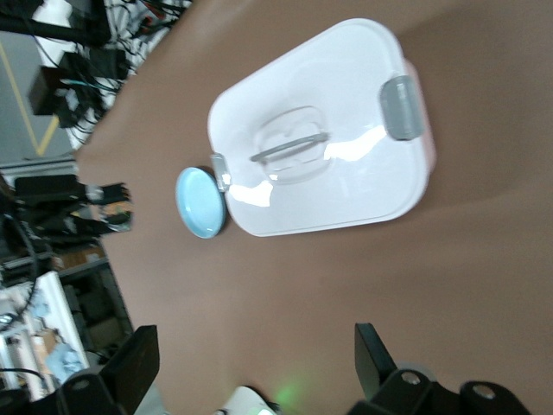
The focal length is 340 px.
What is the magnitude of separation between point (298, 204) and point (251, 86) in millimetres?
186

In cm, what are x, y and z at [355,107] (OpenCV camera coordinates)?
(9.1, -11.9, 39.2)

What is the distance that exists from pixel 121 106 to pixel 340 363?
966mm

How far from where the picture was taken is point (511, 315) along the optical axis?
473mm

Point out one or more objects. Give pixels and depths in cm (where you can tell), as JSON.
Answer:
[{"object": "grey clasp", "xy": [400, 107], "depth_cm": 35.8}, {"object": "small light-blue plate", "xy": [200, 202], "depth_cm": 88.2}, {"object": "white lidded box", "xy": [324, 178], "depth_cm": 44.5}, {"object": "brown table", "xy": [363, 293], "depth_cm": 62.5}, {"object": "clear recessed handle", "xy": [292, 143]}]

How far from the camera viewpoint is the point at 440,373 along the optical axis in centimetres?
56.2

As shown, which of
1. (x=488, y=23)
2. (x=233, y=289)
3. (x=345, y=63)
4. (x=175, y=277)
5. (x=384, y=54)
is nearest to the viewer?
(x=384, y=54)

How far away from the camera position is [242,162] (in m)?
0.536

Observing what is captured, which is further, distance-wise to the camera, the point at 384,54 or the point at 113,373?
the point at 384,54

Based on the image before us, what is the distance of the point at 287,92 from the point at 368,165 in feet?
0.499

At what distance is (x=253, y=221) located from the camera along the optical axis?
1.811ft

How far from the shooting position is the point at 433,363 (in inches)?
22.30

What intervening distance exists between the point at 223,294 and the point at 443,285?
0.579 m

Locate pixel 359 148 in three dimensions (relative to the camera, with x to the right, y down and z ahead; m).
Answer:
(0.098, -0.073, 0.401)

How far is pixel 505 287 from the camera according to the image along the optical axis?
0.471 metres

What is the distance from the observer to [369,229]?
58.8 centimetres

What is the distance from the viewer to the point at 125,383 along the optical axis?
0.387ft

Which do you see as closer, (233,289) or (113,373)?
(113,373)
